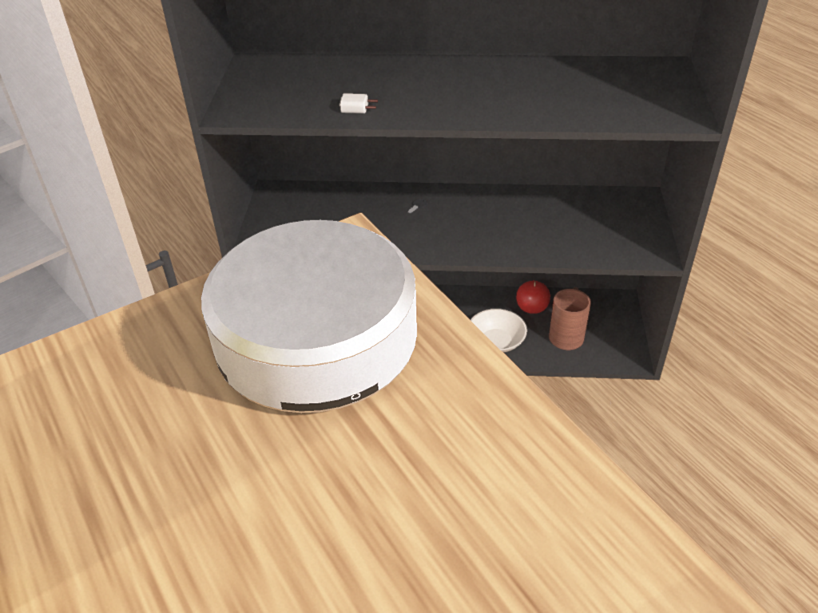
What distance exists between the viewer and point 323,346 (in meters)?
0.29

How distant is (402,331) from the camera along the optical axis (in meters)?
0.31

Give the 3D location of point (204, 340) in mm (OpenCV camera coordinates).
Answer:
(-88, 15, 345)

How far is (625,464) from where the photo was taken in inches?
52.79

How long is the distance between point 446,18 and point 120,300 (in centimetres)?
66.6

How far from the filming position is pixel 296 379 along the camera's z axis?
29.6cm

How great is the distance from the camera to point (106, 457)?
30.2 centimetres

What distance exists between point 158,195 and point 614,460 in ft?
4.03

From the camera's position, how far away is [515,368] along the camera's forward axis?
329mm

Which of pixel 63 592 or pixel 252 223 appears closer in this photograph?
pixel 63 592

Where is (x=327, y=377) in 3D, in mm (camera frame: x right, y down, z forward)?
(-30, 26, 297)

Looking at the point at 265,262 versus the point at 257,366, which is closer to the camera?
the point at 257,366

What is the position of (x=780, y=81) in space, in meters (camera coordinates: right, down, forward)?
(1.044, -0.631, 2.264)

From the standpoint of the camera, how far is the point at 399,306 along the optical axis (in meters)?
0.31

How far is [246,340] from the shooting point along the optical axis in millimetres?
296

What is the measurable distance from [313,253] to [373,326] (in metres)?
0.05

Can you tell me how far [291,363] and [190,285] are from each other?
0.340 ft

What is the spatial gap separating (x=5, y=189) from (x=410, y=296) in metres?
1.20

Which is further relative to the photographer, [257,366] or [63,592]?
[257,366]

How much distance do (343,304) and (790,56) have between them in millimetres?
2475

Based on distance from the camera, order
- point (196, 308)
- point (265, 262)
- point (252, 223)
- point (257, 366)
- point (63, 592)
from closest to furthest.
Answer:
1. point (63, 592)
2. point (257, 366)
3. point (265, 262)
4. point (196, 308)
5. point (252, 223)

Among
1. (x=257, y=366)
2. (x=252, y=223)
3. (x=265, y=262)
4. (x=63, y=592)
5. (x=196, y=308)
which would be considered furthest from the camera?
(x=252, y=223)

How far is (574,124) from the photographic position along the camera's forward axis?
1.15 meters
